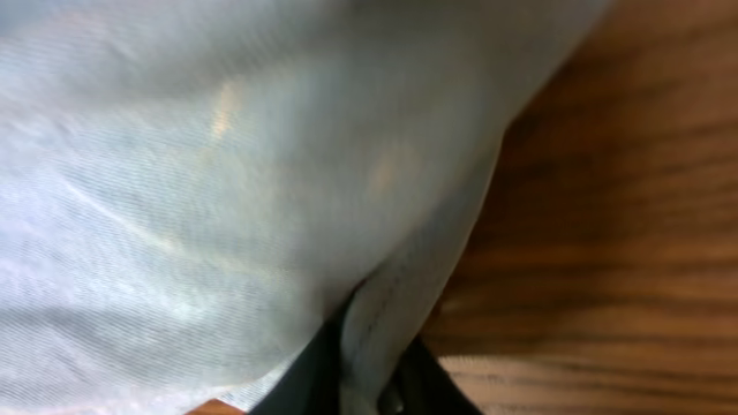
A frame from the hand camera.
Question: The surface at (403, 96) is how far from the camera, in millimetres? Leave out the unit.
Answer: 70

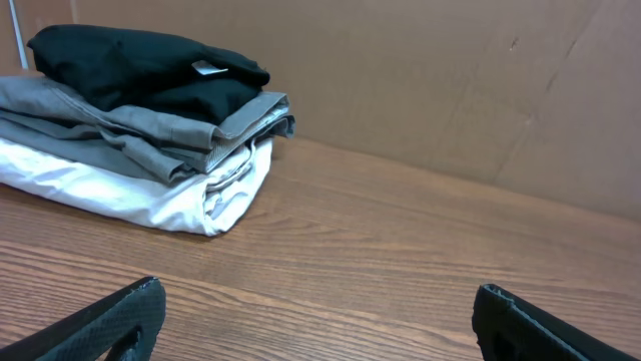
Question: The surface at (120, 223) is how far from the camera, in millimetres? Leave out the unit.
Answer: 325

